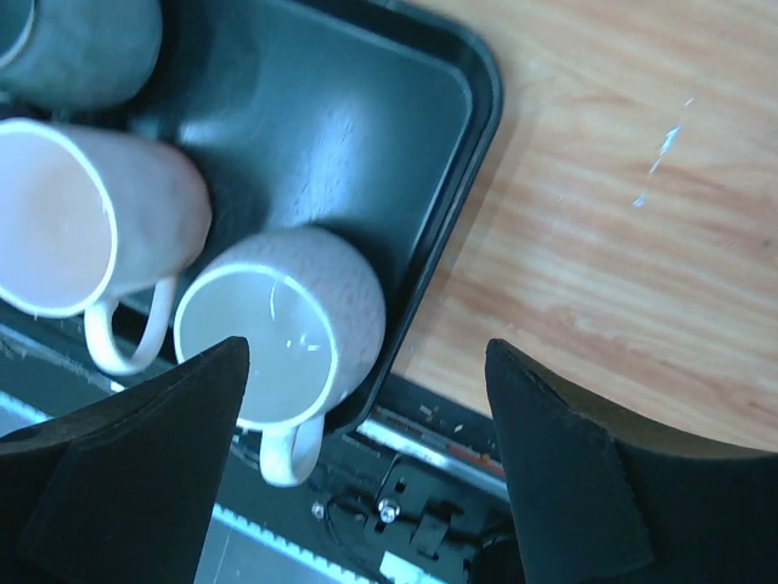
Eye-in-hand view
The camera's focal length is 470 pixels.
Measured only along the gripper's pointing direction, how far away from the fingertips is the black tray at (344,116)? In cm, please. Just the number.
16.0
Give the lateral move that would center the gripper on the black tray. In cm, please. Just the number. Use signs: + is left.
1.6
